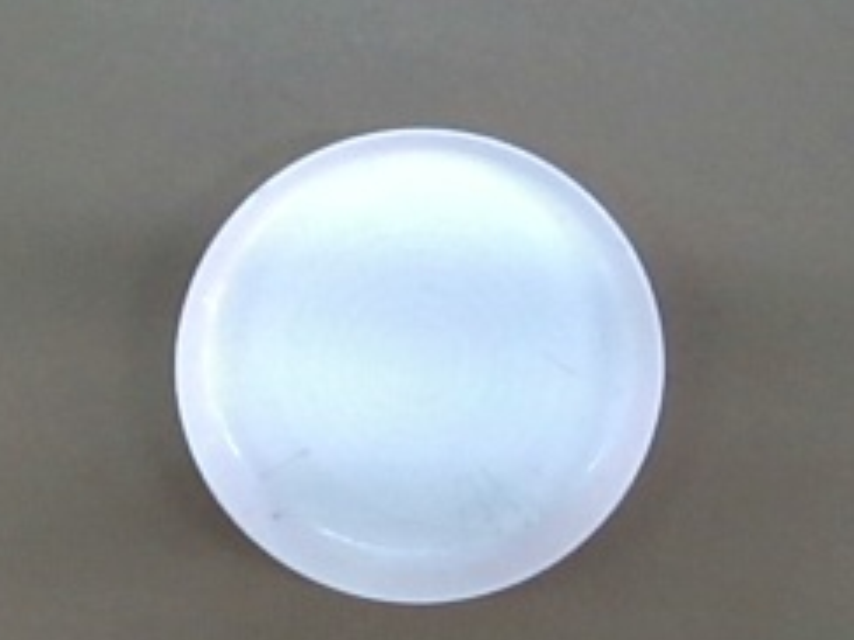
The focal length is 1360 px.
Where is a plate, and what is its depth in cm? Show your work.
Position in the image: (421, 368)
Endpoints: (176, 367), (663, 367)
Span in pixels = 663 - 176 = 487 px
True span: about 18.4 cm
Distance from the camera = focal length * true span / span in pixels = 1360 * 18.4 / 487 = 51.4 cm
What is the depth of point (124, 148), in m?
0.513
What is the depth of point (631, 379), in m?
0.518
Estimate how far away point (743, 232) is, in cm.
51.5
